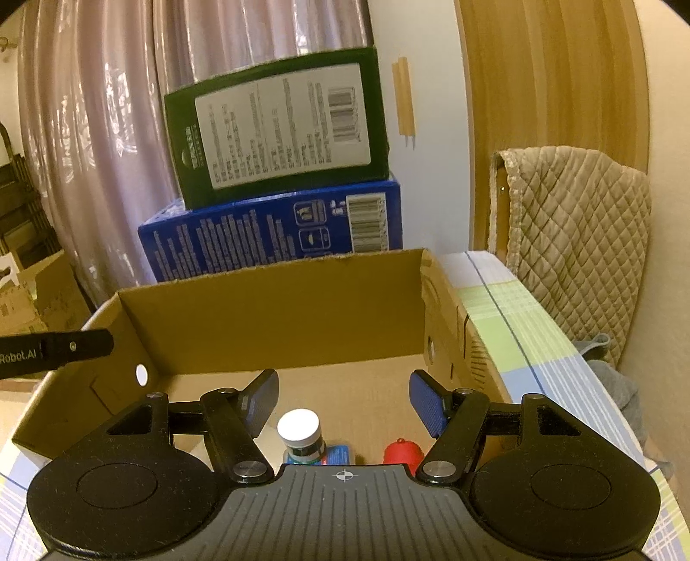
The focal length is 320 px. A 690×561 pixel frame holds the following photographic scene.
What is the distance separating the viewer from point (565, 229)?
0.453 meters

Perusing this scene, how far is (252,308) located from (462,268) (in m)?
0.349

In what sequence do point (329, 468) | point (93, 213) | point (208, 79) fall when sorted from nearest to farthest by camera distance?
1. point (329, 468)
2. point (208, 79)
3. point (93, 213)

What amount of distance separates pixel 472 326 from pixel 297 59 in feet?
0.824

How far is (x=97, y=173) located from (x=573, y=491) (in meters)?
1.745

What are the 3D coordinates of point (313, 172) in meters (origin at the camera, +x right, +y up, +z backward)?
(-0.028, 0.113, -0.275)

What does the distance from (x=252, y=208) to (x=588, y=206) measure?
55.9 cm

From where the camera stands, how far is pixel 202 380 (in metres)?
0.354

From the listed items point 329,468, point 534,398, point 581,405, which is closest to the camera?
point 329,468

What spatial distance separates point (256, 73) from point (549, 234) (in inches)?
19.58

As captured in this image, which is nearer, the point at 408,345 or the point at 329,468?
the point at 329,468

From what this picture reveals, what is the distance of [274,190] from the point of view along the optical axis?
28.4 centimetres

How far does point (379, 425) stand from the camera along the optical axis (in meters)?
0.283

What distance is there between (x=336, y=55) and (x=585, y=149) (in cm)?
49.2

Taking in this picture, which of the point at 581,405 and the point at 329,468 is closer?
the point at 329,468

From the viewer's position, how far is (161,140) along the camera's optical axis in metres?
1.108

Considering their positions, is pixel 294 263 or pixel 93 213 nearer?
pixel 294 263

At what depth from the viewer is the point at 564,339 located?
331 millimetres

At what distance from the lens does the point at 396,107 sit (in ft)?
2.621

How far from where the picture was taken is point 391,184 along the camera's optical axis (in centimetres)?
27.7

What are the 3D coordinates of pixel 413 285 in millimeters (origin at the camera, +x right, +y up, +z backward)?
(65, 13, -303)

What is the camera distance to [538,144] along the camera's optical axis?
0.444 metres

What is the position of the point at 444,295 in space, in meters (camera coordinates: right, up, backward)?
(0.073, 0.002, -0.228)
